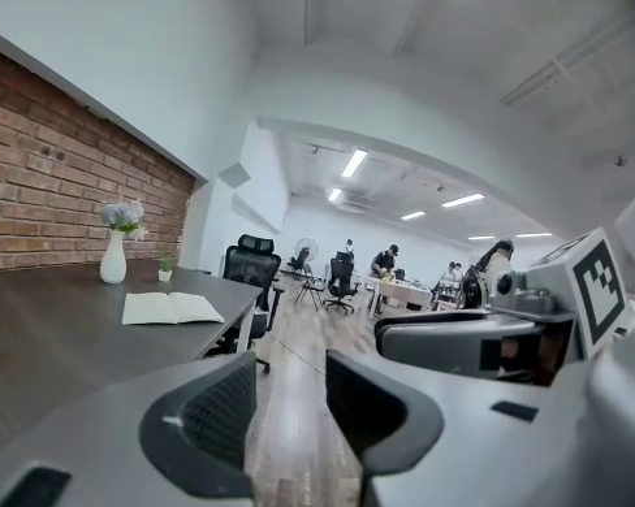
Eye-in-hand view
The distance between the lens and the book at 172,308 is 0.50m.
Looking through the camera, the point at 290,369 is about 1.56m away.
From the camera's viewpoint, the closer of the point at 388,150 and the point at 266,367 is the point at 266,367.
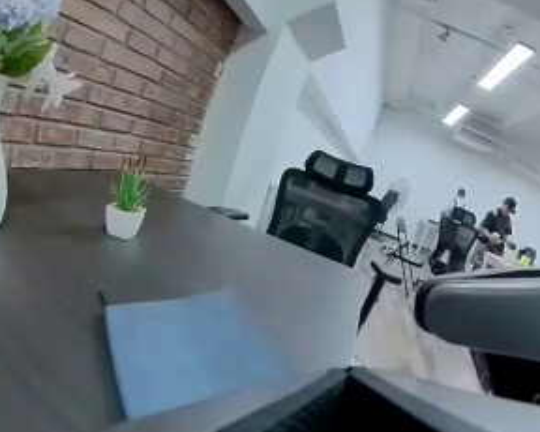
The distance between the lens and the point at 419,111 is 4.14m.
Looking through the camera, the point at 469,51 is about 2.71m away.
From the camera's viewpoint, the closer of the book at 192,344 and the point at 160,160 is the book at 192,344.
